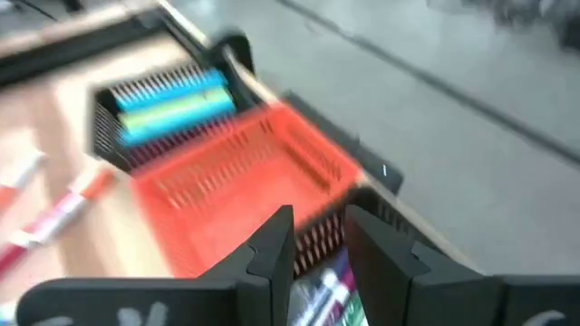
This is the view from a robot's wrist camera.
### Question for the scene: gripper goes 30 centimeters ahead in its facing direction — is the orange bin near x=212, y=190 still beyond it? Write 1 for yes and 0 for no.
0

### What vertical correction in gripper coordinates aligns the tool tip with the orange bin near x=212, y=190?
6.7 centimeters down

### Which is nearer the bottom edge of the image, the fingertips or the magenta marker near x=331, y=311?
the magenta marker near x=331, y=311

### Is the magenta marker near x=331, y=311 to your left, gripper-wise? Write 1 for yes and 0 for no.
0

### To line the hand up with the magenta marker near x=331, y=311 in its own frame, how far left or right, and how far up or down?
1.7 centimeters to the right, 10.7 centimeters down

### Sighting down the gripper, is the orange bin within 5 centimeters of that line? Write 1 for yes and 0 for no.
0

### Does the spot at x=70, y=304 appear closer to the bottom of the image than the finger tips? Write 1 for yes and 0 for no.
1

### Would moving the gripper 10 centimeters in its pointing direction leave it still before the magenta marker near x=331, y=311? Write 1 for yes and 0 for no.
0

